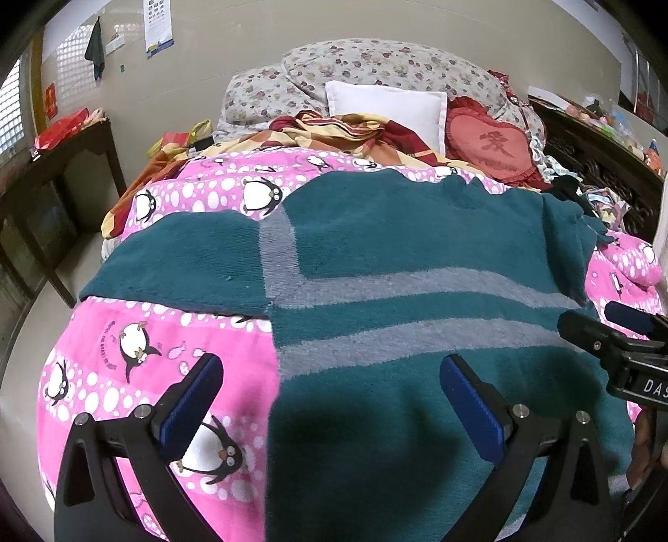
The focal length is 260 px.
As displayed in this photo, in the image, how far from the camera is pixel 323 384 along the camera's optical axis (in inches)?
6.33

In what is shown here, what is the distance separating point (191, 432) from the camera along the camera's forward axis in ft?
0.229

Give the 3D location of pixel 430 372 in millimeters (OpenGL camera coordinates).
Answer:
(70, -66, -166)

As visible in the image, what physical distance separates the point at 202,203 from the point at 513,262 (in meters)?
0.383

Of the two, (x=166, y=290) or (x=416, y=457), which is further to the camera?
(x=166, y=290)

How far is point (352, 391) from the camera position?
15.8cm

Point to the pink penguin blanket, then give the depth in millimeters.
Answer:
[167, 334], 192 millimeters

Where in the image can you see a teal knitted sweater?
[409, 234]

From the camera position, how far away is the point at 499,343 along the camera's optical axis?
190 millimetres

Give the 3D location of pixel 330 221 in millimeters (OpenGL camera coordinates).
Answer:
(-2, 59, -252)

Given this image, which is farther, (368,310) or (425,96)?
(425,96)

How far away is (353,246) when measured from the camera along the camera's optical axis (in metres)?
0.229

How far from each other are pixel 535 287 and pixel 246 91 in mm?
972

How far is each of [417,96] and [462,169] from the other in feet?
1.334

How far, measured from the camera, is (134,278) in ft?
0.691

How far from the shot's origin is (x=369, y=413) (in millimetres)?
147

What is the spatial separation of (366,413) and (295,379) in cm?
5.3

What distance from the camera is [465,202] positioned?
27.8cm

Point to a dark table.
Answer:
[63,167]

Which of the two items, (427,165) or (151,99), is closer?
(427,165)
